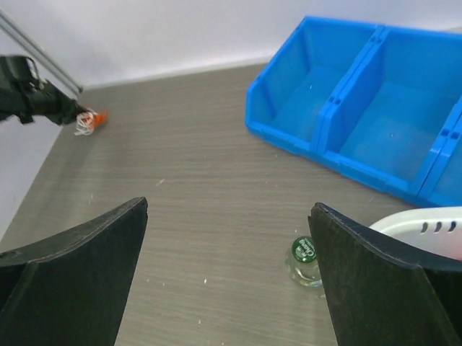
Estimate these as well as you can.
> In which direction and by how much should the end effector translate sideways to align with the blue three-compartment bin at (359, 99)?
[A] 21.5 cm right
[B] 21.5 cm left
A
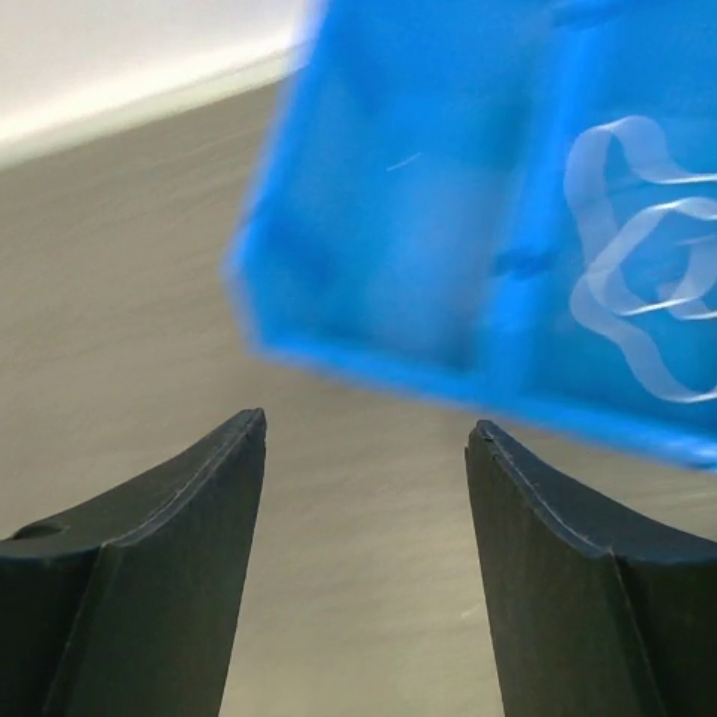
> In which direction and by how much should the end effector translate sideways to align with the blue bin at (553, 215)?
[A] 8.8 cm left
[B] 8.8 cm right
B
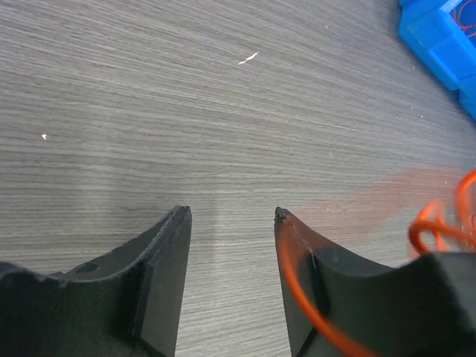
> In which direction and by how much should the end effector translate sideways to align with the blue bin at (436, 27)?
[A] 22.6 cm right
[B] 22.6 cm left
A
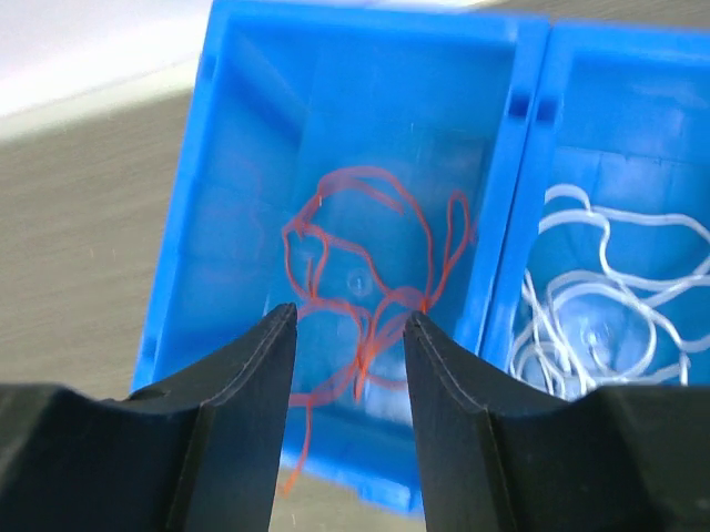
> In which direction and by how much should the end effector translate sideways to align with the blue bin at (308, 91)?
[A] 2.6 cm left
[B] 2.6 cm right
A
